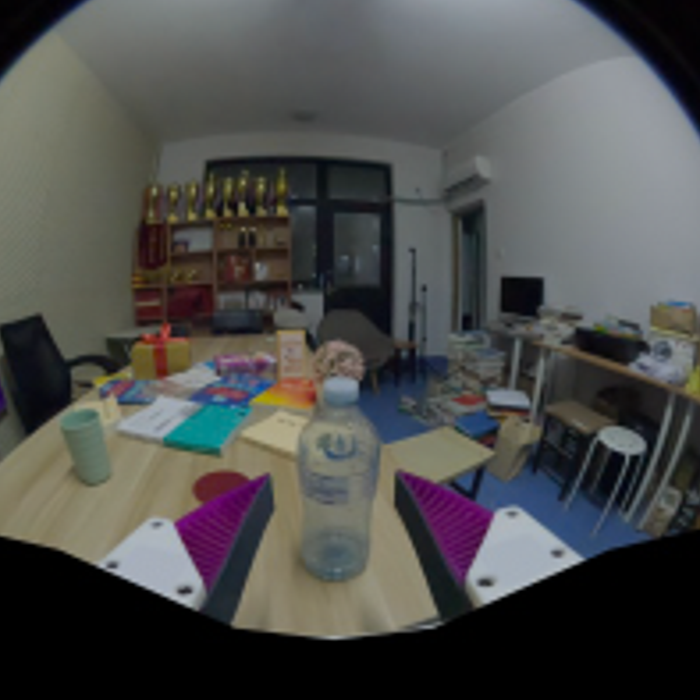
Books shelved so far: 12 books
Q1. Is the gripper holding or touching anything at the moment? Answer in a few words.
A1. No, it looks open and empty.

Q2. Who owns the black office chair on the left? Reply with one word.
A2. Unknown

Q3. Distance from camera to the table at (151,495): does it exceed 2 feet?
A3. No

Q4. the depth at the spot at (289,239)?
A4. 10.7 feet

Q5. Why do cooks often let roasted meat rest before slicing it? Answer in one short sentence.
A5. Resting helps the meat hold on to its juices when it is cut.

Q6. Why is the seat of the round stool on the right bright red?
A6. The round stool's seat is actually white, not red.

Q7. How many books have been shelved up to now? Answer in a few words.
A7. 12 books

